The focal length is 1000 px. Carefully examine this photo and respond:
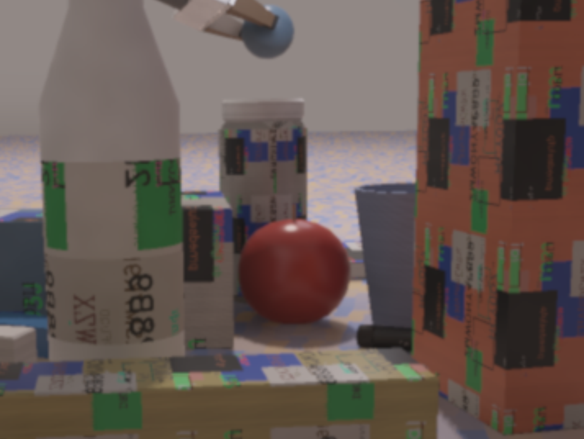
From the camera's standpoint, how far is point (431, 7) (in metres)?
0.474

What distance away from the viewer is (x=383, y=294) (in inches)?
23.61

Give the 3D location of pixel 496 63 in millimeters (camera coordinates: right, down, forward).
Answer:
(81, -62, 419)

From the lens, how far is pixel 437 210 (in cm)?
47.3

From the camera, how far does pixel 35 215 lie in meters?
0.630

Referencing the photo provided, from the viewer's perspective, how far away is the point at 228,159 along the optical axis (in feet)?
2.261

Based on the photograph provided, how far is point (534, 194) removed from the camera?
41.1cm

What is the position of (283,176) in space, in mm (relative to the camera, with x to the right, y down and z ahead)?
(-6, -29, 684)

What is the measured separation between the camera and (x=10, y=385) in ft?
1.101

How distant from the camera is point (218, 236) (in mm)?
559

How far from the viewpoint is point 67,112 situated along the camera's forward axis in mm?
398
